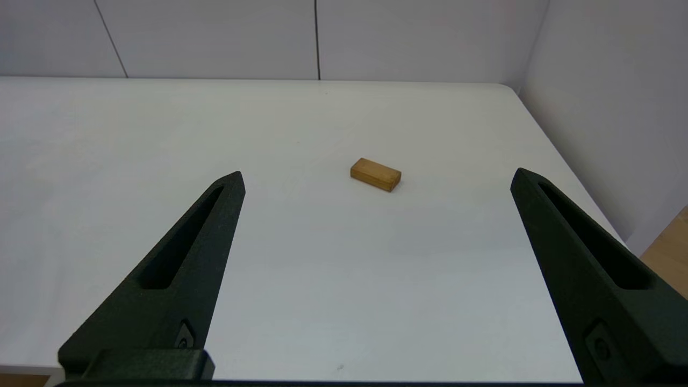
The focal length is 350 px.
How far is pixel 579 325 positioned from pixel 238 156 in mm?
471

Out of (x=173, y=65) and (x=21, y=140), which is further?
(x=173, y=65)

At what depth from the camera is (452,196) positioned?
0.420 metres

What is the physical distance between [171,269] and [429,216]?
13.20 inches

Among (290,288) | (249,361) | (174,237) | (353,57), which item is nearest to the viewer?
(174,237)

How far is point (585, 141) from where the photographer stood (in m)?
0.473

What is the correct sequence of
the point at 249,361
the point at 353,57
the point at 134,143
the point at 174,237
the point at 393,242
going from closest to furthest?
the point at 174,237 → the point at 249,361 → the point at 393,242 → the point at 134,143 → the point at 353,57

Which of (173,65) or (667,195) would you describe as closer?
(667,195)

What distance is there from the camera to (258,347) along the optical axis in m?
0.276

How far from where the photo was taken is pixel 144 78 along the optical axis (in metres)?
0.719

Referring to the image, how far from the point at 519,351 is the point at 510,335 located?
0.014m

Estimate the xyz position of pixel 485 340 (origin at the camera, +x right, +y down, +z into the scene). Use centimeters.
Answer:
(11.3, 11.7, 27.8)

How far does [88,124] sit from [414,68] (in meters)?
0.585

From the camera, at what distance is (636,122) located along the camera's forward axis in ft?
1.263

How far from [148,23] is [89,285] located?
0.510 m

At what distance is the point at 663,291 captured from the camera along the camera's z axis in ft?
0.238

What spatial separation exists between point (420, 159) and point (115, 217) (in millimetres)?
388

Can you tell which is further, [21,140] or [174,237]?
[21,140]

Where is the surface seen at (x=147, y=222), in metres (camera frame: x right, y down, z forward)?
(-0.224, 0.031, 0.390)

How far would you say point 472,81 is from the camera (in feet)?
2.206

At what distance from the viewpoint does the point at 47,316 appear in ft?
0.984

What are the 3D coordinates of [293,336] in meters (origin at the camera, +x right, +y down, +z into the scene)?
(-0.042, 0.115, 0.283)

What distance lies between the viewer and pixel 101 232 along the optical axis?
38.1 centimetres
